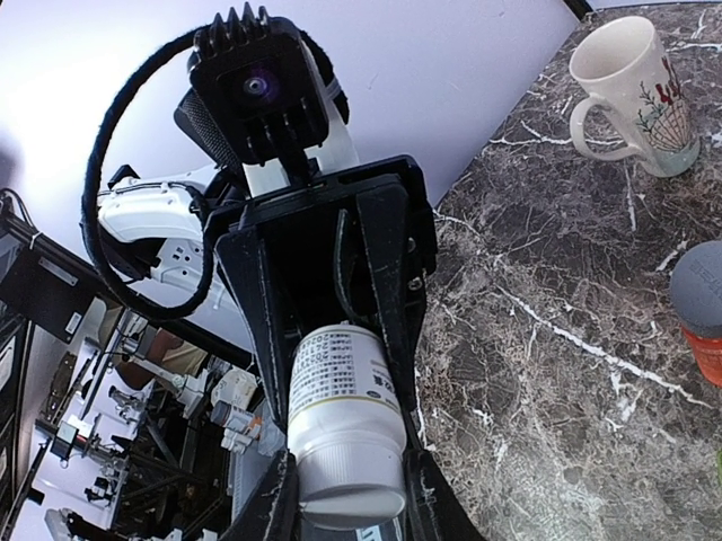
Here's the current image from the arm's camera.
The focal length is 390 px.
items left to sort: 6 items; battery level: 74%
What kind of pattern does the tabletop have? Dark marble with pale veins
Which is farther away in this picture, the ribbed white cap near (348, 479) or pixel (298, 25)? pixel (298, 25)
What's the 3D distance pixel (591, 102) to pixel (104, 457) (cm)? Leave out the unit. 355.2
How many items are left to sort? 6 items
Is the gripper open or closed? The gripper is closed around something it is holding.
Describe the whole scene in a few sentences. A white and black robot arm with a small camera mounted on it reaches over a dark marbled surface, and a white bottle is held upside down between gripper fingers. A decorated mug and an orange-red container with a grey lid are on the right. On the left, past the edge of the surface, is a cluttered area with more equipment.
